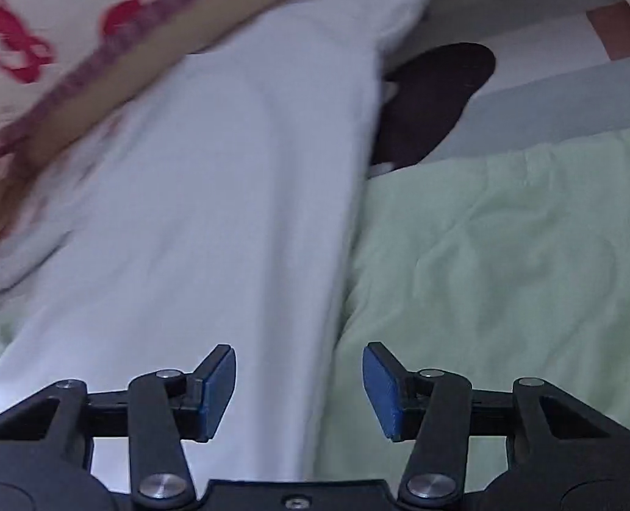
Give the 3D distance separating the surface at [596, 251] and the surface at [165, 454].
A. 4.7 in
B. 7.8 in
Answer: B. 7.8 in
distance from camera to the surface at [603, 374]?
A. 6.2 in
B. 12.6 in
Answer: A. 6.2 in
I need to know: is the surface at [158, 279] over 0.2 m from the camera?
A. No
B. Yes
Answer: B. Yes
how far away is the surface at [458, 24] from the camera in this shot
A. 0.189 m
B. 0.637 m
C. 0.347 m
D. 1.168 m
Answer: C. 0.347 m
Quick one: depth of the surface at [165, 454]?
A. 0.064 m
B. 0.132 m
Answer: A. 0.064 m
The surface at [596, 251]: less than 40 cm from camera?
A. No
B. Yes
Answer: B. Yes
